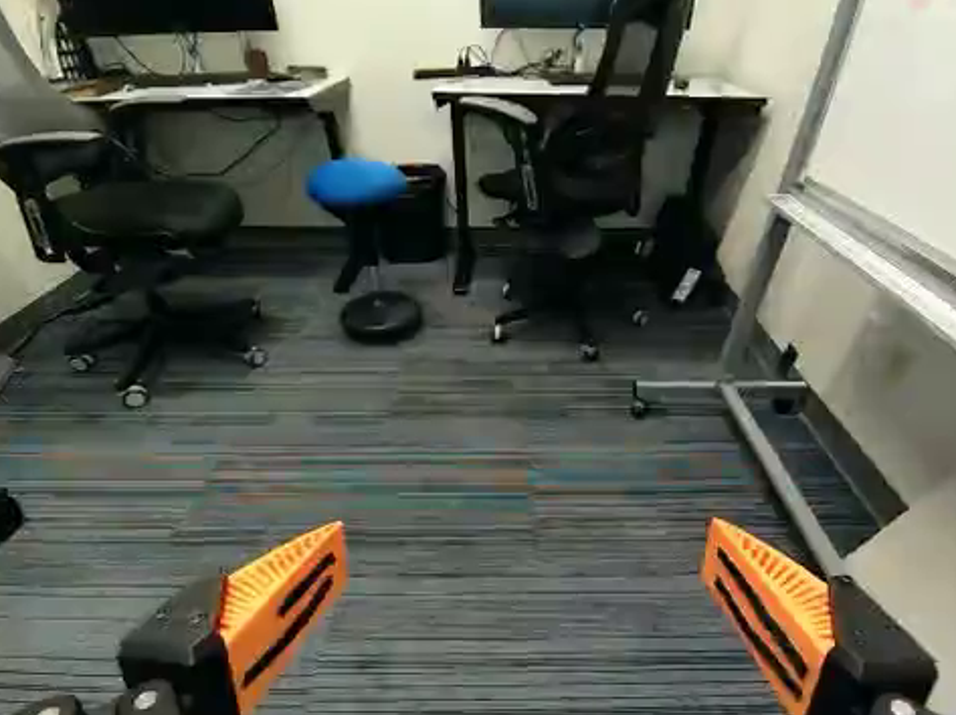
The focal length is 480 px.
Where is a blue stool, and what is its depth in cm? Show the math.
Pixel: (354, 190)
Edge pixels: (354, 159), (374, 341)
Apparent size = sqrt((374 - 354)**2 + (341 - 159)**2) = 183 px
Actual size ~ 61.5 cm
Depth = focal length * actual size / apparent size = 480 * 61.5 / 183 = 161.3 cm
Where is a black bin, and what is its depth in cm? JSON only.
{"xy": [417, 237], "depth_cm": 239.1}
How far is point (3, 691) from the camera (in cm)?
90.6
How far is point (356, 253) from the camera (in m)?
2.335
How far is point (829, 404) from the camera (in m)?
1.459
